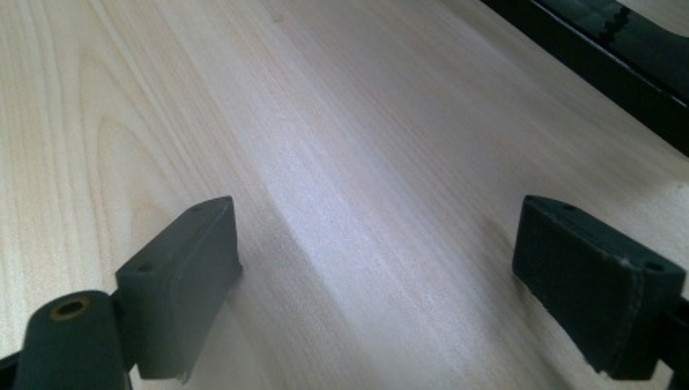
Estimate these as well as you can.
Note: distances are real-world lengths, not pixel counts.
[request] What distance separates pixel [223, 132] from pixel [195, 181]? No need to be exact.
[reply] about 2 centimetres
[request] What's the camera's distance to pixel [75, 75]? No need to be exact.
[reply] about 14 centimetres
[request] Camera distance of pixel [195, 181]? No need to be exact.
[reply] about 12 centimetres
[request] What's the depth to pixel [121, 179]? No need to be exact.
[reply] about 12 centimetres
[request] How far does pixel [459, 137] lie from the point of view of this shot? No need to be exact.
[reply] about 12 centimetres
[request] Give the depth of pixel [598, 156] relative to the camera. No need to be exact.
[reply] about 12 centimetres
[request] From the camera, how far is pixel [205, 280]? No need to be exact.
[reply] about 7 centimetres
